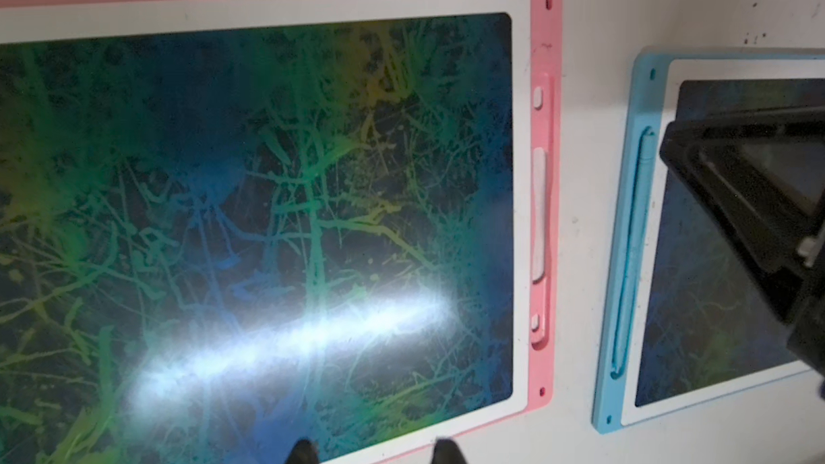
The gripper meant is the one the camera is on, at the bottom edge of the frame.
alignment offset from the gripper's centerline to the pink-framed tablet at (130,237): left: 8.4 cm; up: 1.0 cm
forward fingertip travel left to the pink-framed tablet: 7.2 cm
